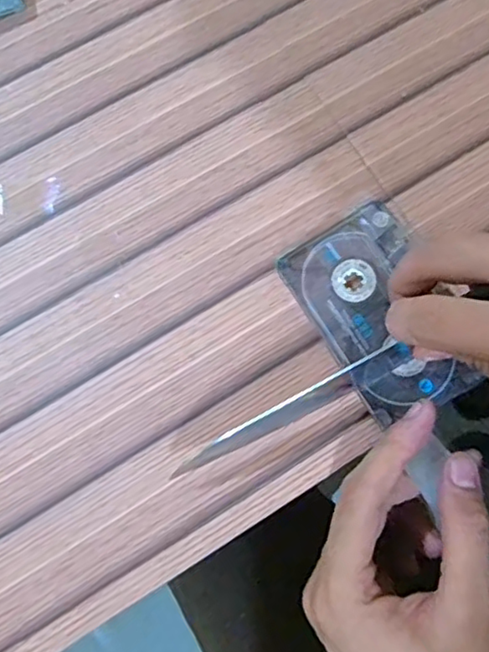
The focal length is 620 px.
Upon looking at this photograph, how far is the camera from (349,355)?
11.56 inches

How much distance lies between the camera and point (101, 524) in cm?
29.5

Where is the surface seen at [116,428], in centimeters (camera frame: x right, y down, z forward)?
(-6.0, 4.8, 30.4)

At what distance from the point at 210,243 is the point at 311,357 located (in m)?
0.078

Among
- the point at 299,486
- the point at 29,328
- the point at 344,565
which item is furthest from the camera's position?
the point at 29,328

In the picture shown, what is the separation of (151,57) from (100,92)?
3.4 cm

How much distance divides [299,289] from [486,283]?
0.319ft

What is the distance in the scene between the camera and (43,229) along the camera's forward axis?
328 millimetres

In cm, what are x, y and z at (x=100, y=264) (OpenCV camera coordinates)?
(-7.3, -3.2, 32.3)

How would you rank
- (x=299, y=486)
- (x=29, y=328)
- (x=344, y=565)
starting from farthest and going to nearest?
(x=29, y=328)
(x=299, y=486)
(x=344, y=565)

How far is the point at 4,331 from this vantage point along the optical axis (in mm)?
320

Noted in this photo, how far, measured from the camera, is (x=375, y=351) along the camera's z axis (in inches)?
11.46

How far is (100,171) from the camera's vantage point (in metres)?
0.332

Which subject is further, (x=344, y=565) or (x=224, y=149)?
(x=224, y=149)

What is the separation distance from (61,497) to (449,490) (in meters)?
0.174

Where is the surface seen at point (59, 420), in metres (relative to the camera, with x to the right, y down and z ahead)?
(-0.087, 0.044, 0.307)

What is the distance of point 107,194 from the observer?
0.330 meters

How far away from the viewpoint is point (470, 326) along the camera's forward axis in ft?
0.721

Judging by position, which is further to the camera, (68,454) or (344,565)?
(68,454)

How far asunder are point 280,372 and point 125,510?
9.4cm

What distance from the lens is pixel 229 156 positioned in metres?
0.327

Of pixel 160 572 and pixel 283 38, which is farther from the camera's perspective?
pixel 283 38

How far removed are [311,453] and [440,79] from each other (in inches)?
8.31
